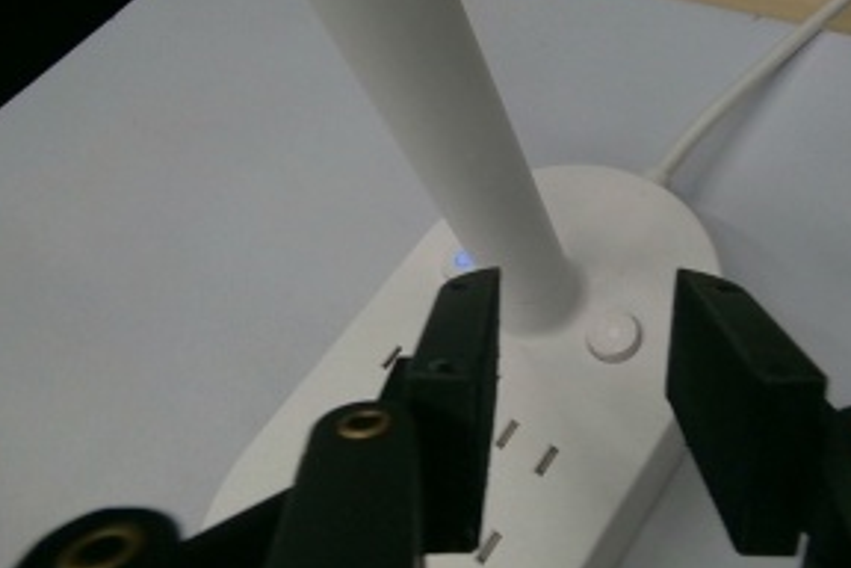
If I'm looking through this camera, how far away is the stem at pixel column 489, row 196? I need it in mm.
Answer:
132 mm
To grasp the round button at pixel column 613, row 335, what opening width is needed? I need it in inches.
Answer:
0.5 in
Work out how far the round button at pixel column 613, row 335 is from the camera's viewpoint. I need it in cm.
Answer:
16.9 cm
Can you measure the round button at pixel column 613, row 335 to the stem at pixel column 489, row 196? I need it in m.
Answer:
0.057 m
